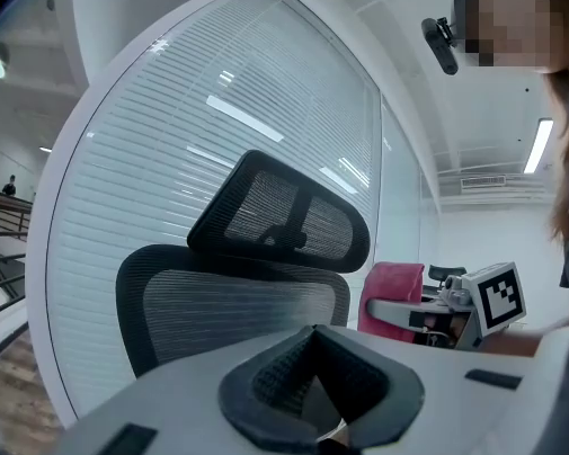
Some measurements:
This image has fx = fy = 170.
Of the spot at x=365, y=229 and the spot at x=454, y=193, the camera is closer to the spot at x=365, y=229.
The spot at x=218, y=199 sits twenty centimetres from the camera.
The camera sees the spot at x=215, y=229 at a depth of twenty-one centimetres.
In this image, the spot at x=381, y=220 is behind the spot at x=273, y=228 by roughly fifty-eight centimetres.
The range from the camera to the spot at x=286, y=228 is twenty-nine centimetres.
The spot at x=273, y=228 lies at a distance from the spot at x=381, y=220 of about eighty centimetres.
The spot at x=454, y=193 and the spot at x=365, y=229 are four hundred twenty-four centimetres apart.
